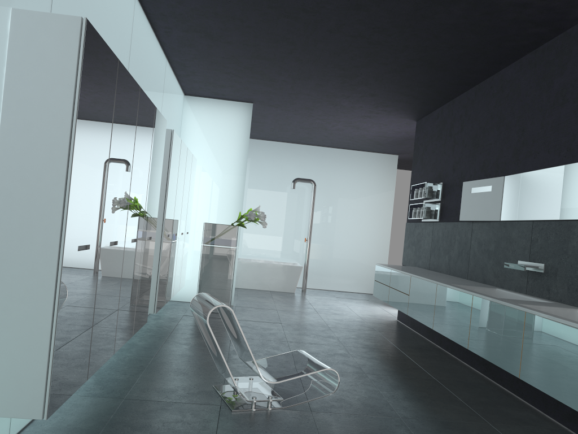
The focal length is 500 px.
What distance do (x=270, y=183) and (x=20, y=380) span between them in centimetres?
1065

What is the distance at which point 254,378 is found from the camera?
15.6 feet

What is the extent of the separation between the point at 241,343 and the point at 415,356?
3244mm

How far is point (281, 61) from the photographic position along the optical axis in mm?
6820

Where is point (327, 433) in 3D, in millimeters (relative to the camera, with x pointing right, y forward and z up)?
(296, 3836, -1571)

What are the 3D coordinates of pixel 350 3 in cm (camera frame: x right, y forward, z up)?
(60, 492, 220)

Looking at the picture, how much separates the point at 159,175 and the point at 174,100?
322 centimetres

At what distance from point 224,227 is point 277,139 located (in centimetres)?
510

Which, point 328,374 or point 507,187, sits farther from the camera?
point 507,187

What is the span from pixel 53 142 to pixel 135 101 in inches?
54.7

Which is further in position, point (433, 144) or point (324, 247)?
point (324, 247)

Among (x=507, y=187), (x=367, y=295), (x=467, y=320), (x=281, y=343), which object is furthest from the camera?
(x=367, y=295)

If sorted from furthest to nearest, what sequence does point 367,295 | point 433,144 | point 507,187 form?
point 367,295
point 433,144
point 507,187

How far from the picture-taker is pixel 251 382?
182 inches

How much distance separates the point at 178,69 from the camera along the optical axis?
7.65 m

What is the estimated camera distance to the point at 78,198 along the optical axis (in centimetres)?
290

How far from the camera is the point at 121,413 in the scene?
3826 mm

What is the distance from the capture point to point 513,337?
4099 mm

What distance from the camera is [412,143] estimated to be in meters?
11.6

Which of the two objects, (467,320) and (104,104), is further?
(467,320)

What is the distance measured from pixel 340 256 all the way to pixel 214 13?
870 cm

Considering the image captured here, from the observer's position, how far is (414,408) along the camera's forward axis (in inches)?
181

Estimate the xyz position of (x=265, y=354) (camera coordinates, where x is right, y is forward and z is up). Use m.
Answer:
(-0.28, 6.04, -1.52)
